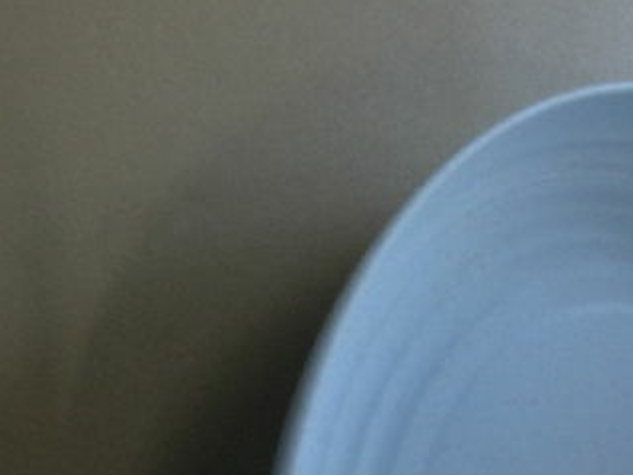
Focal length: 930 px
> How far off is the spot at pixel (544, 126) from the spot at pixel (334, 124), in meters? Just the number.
0.045
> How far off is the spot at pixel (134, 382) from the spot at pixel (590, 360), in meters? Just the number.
0.105
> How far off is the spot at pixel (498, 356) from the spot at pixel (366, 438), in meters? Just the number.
0.040
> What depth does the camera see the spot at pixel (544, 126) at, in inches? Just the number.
7.9
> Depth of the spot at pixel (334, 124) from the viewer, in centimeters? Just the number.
21.4
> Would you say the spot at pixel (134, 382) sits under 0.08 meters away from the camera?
no
